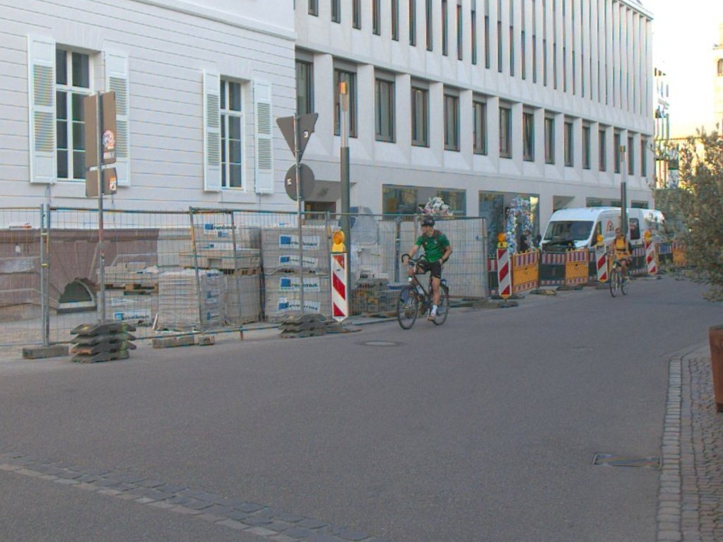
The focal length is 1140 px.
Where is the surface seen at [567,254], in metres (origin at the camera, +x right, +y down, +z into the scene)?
(5.97, -0.47, 33.37)

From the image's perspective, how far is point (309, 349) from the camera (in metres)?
15.6

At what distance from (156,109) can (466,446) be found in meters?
17.8

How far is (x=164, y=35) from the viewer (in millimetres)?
25497

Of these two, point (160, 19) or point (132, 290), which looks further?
point (160, 19)

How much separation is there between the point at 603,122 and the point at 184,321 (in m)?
41.1

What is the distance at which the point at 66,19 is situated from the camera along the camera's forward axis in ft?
74.5

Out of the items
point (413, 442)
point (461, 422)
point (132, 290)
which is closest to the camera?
point (413, 442)

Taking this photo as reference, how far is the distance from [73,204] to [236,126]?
6721 mm

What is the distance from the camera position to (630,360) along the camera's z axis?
49.0 ft

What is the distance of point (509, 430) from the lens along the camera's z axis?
9.61 meters

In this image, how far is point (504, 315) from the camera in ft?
70.6

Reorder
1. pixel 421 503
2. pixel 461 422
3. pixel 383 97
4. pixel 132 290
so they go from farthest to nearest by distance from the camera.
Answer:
pixel 383 97
pixel 132 290
pixel 461 422
pixel 421 503

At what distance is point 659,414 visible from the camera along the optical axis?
35.6 ft

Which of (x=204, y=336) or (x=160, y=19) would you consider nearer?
(x=204, y=336)

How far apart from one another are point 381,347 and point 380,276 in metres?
10.8

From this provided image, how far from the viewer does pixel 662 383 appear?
42.1 feet

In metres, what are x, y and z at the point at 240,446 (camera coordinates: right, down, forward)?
(-0.94, 1.31, 8.88)

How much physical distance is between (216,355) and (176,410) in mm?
4593

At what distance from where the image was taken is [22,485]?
724 cm

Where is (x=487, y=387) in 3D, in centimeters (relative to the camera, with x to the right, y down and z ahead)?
(133, 118, 1226)

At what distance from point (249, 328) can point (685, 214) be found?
12.0 m
